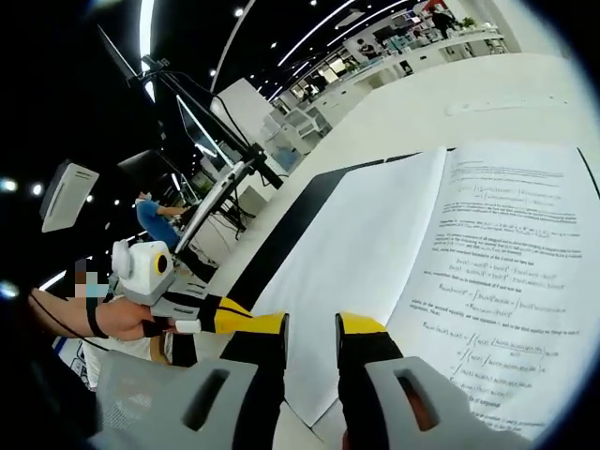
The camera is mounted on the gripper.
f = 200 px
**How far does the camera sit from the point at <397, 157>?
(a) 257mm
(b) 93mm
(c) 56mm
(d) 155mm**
(a)

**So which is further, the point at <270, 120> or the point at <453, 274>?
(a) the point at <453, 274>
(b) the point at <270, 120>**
(b)

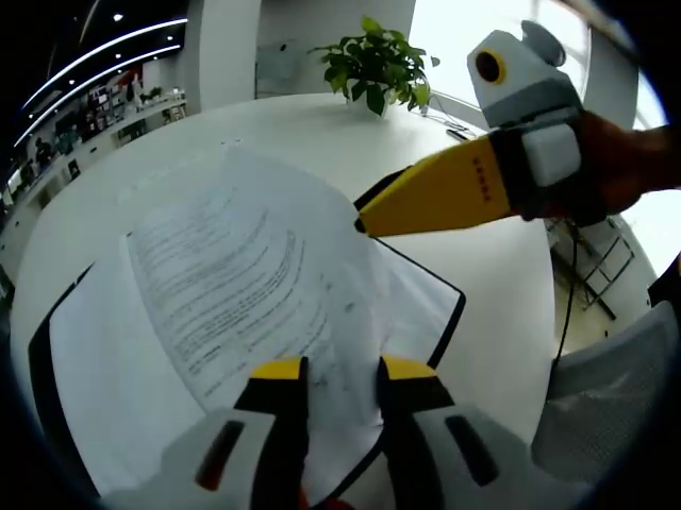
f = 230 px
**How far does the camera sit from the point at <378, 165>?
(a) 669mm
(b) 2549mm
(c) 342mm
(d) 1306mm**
(c)

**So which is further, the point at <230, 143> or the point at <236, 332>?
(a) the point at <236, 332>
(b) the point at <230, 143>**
(b)

